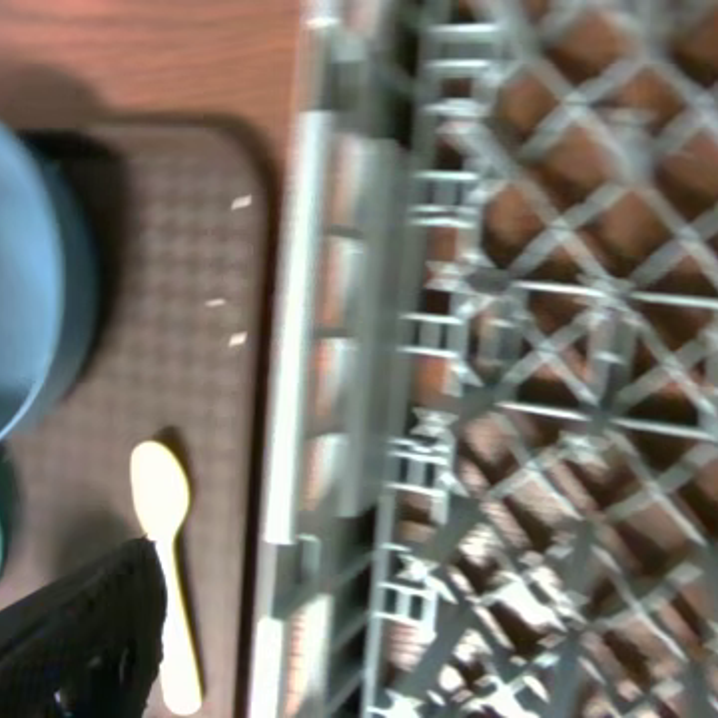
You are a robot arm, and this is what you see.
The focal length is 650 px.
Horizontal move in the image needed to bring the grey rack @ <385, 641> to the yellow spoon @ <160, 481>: left.
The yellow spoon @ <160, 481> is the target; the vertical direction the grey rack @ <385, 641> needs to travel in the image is up.
